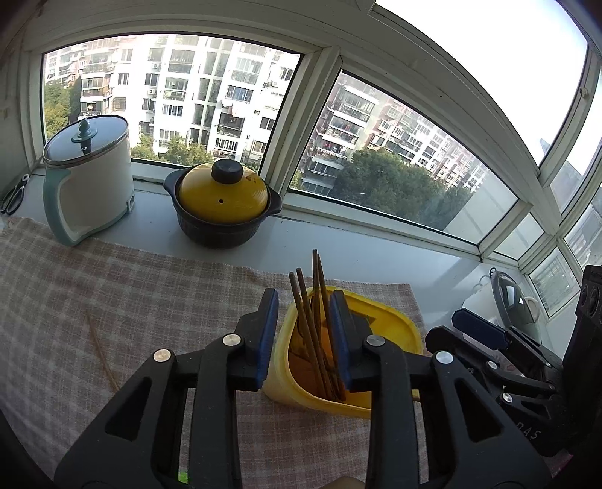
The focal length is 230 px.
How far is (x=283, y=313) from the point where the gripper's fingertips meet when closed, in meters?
0.218

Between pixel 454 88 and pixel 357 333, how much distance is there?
0.449 m

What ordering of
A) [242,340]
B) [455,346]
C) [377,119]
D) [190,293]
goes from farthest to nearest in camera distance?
[377,119], [190,293], [455,346], [242,340]

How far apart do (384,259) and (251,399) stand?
1.355 feet

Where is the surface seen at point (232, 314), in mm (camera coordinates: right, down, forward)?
(-98, 107, 302)

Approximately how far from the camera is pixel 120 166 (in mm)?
271

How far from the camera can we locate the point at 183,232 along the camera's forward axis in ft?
1.197

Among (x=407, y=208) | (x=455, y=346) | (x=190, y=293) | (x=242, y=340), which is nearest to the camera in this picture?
(x=242, y=340)

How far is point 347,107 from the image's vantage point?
38.5cm

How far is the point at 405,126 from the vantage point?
41.9 centimetres

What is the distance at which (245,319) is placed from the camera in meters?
0.093

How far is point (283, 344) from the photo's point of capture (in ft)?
0.539

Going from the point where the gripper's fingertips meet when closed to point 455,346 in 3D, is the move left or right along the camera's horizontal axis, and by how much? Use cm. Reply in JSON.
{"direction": "right", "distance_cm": 9.4}

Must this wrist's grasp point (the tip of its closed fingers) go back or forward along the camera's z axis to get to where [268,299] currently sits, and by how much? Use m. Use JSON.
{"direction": "back", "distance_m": 0.021}

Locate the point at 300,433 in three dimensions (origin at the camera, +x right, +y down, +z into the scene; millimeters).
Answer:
(-3, 246, 215)

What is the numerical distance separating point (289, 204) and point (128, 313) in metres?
0.378

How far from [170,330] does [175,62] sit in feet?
1.423

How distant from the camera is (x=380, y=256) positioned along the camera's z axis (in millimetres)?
525

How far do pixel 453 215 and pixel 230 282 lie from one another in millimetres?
693

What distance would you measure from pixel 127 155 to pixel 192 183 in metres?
0.135

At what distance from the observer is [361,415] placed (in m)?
0.139

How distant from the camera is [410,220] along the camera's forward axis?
25.23 inches

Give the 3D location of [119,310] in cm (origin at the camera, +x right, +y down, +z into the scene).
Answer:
(-24.8, 9.9, 23.1)

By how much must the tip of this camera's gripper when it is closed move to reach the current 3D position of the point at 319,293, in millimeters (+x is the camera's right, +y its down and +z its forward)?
(16, 16, 76)

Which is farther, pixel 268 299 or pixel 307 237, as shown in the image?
pixel 307 237

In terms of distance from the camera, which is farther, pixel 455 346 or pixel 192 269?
pixel 192 269
